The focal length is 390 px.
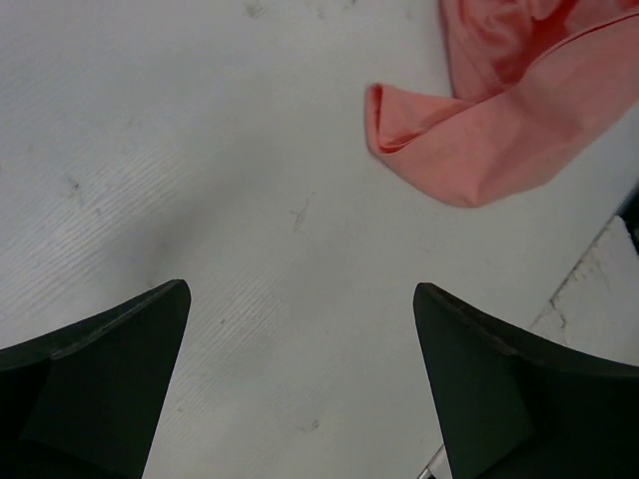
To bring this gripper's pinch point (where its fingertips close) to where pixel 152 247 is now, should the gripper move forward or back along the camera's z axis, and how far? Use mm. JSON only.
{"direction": "forward", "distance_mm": 138}

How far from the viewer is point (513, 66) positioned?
1.332 ft

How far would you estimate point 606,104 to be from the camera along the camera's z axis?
0.310 m

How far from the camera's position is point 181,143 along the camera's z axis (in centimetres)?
29.1

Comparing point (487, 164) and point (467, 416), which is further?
point (487, 164)

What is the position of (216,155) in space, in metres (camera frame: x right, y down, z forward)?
(-0.077, -0.070, 0.302)

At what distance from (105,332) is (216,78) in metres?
0.256

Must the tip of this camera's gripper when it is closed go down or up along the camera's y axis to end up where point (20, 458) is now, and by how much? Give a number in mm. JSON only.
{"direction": "down", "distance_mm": 21}

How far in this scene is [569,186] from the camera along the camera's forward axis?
1.545 feet

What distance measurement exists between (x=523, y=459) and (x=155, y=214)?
10.75 inches

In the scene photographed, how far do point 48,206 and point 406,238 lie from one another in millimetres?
294

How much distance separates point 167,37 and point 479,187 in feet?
1.007

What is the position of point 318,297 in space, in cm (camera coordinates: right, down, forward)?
(0.2, 4.6, 34.4)

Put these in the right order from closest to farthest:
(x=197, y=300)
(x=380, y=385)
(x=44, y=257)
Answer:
(x=44, y=257)
(x=197, y=300)
(x=380, y=385)

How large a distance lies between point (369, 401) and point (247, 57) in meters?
0.323

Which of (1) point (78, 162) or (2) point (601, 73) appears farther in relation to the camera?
(2) point (601, 73)

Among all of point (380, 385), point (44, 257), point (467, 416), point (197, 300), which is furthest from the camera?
point (380, 385)

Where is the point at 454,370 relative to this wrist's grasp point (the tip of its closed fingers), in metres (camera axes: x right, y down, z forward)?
(0.044, 0.018, -0.042)

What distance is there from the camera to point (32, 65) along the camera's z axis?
0.252 metres

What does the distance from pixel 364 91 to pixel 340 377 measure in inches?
10.30

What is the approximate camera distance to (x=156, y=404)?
0.122 meters

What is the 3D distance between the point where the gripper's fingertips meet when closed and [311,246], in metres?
0.190

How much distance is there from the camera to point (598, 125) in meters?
0.320

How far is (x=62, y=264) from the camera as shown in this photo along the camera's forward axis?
0.265 meters

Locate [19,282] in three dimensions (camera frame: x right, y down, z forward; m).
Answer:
(-0.196, 0.025, 0.256)

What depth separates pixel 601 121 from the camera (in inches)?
12.51
